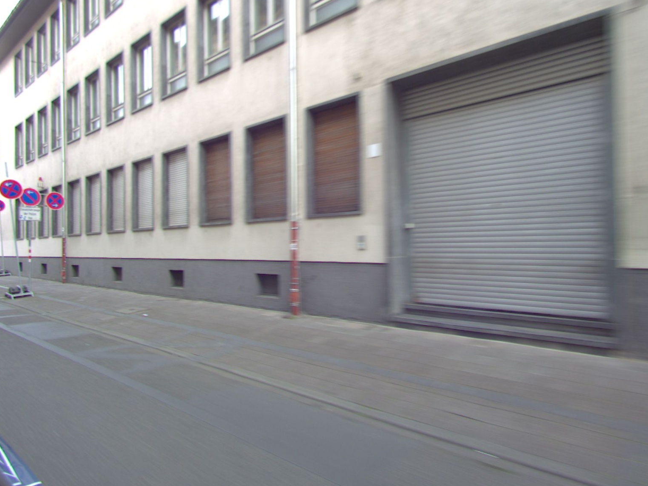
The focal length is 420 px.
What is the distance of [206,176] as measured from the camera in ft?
34.1

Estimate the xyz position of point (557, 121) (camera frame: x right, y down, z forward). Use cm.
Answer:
(306, -154, 545)

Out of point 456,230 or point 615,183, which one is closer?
point 615,183

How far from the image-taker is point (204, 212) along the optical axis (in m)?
10.4

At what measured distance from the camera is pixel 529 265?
224 inches

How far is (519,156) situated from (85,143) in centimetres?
1481

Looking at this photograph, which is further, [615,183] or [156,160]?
[156,160]

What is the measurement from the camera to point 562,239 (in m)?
5.46

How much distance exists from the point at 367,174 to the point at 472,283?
237 centimetres

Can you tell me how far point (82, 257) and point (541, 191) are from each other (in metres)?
15.2

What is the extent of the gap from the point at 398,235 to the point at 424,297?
3.49 ft

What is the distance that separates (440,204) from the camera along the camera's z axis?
21.4ft

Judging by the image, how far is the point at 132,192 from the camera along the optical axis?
41.9ft

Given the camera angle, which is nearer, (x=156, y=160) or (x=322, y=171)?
(x=322, y=171)

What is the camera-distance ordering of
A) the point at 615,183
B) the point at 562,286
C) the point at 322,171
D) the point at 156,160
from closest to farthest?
the point at 615,183 → the point at 562,286 → the point at 322,171 → the point at 156,160

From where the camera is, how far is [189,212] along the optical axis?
10602 mm

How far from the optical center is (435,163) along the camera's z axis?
6.57m

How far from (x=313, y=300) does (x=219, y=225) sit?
3294mm

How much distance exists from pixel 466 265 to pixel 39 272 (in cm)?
1910

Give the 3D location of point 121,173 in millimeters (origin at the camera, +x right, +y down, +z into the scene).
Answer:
(-6413, -2151, 13583)

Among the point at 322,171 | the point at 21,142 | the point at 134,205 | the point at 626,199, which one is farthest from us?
the point at 21,142

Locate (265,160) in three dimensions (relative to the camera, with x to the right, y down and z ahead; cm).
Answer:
(-124, -171, 898)

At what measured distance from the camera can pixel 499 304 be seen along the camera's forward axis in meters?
5.96
